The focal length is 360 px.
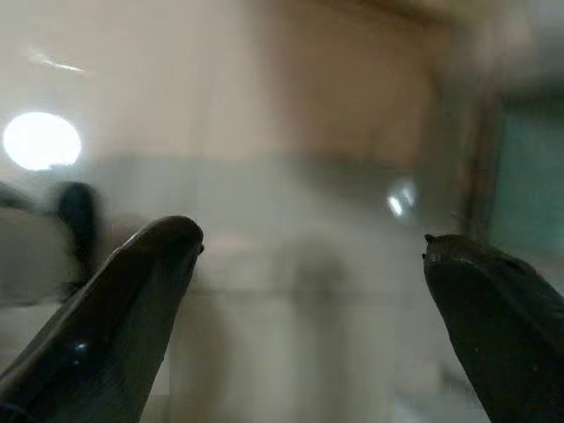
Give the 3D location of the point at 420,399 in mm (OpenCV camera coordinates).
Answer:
(339, 473, 872)

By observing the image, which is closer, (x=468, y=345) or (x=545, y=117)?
(x=468, y=345)

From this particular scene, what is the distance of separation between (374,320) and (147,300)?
851 millimetres

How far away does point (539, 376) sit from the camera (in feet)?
0.204

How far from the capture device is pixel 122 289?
2.58 inches

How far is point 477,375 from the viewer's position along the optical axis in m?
0.079

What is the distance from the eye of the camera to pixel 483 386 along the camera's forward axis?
77mm

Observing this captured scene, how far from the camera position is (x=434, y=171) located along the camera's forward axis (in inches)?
34.31

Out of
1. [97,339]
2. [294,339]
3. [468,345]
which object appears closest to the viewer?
[97,339]

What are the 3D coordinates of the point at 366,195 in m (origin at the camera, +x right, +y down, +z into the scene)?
(0.196, -0.030, 0.840)

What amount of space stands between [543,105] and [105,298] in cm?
105.0

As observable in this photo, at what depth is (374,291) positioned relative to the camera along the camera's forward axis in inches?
33.07

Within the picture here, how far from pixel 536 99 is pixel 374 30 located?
424 millimetres

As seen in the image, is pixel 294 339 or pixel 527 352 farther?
pixel 294 339

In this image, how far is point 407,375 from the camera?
87.0cm

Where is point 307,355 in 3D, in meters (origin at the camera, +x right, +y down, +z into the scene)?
(0.057, 0.342, 0.820)

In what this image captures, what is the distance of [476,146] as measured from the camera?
34.85 inches

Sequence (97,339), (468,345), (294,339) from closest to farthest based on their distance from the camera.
(97,339)
(468,345)
(294,339)

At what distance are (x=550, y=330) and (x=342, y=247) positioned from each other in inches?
30.39

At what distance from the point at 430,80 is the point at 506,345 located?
913 millimetres

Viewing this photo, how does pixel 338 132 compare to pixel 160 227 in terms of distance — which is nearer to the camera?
pixel 160 227

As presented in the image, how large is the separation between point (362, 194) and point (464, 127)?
317 millimetres

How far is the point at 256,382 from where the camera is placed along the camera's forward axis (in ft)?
2.625
